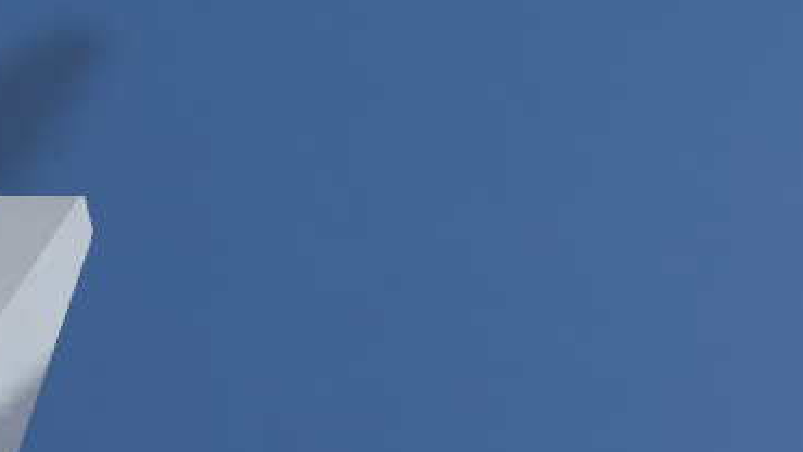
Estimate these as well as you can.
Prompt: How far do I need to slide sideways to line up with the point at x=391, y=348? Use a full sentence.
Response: Taken left-right from the claw, the point at x=391, y=348 is located 1.2 inches to the left.

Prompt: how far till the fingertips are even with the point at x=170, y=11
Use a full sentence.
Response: Measured along the approach axis, the fingertips are short of the point at x=170, y=11 by 6.9 inches.

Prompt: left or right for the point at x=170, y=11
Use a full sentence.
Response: Aligning the TCP with the point at x=170, y=11 requires a shift to the left.

